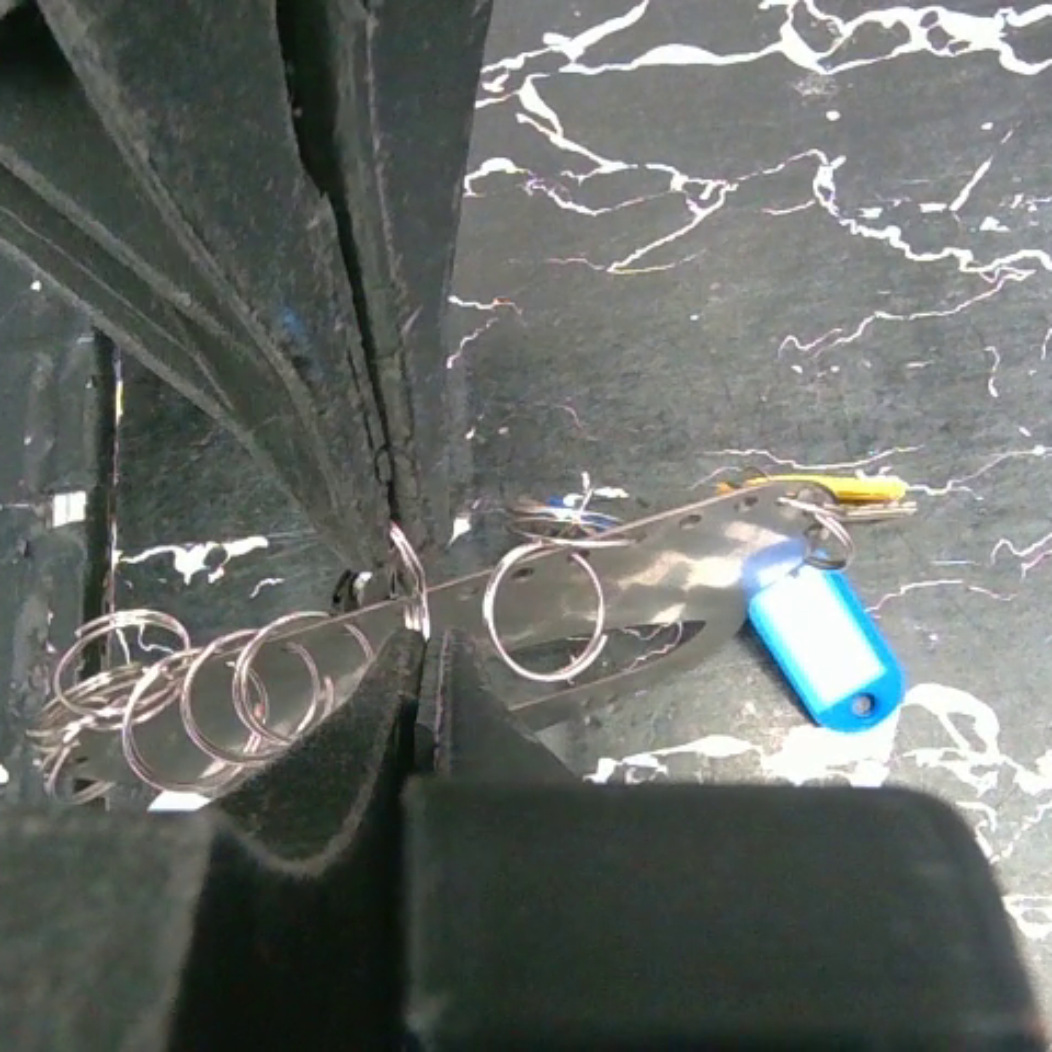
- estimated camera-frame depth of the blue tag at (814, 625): 21.3 centimetres
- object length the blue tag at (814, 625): 4.6 centimetres
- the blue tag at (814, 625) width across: 2.3 centimetres
